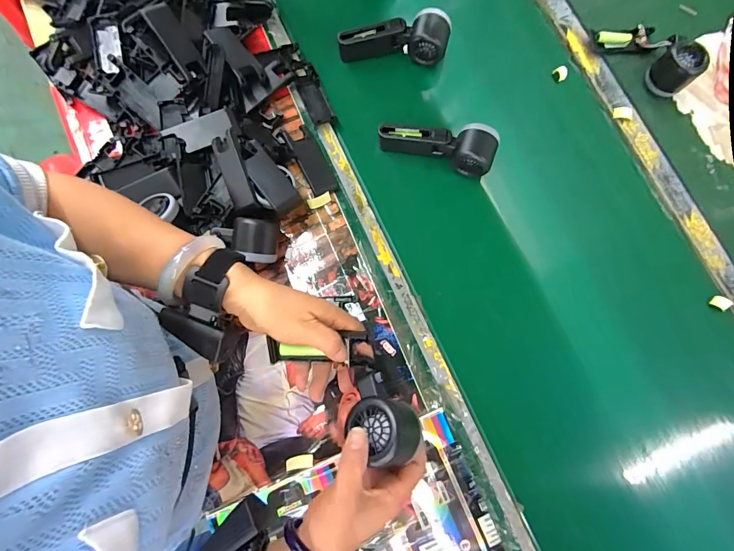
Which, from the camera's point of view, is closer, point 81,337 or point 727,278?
point 81,337

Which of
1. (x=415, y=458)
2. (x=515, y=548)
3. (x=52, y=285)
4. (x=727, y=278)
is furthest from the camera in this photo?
(x=727, y=278)

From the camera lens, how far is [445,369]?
0.506 metres

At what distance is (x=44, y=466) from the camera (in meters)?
0.188

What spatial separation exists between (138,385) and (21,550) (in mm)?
95

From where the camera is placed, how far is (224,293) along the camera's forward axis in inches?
12.94

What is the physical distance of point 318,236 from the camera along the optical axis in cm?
53.5

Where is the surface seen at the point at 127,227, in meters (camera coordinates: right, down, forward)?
(-0.204, -0.041, 0.321)

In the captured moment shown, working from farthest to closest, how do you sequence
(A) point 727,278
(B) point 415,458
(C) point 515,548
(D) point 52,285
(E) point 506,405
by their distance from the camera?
(E) point 506,405, (A) point 727,278, (C) point 515,548, (B) point 415,458, (D) point 52,285

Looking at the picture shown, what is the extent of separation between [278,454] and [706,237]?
2.191 feet

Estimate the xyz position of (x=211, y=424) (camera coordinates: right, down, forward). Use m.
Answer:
(-0.164, 0.158, 0.400)

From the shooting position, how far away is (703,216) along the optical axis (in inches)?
21.69

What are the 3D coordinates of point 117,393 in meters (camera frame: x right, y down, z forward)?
(-0.153, 0.073, 0.233)

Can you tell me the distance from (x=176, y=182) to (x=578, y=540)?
752 millimetres

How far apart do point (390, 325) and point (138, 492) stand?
13.24 inches

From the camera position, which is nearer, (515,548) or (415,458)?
(415,458)

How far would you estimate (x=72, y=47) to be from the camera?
1.784 feet

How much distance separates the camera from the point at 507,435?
2.245 ft

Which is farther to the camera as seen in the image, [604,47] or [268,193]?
[604,47]

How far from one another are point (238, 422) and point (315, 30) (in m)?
0.683

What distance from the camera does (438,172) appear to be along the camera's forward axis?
700 millimetres

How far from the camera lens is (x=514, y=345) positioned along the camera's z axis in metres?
0.738

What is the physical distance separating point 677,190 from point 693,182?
0.033 meters
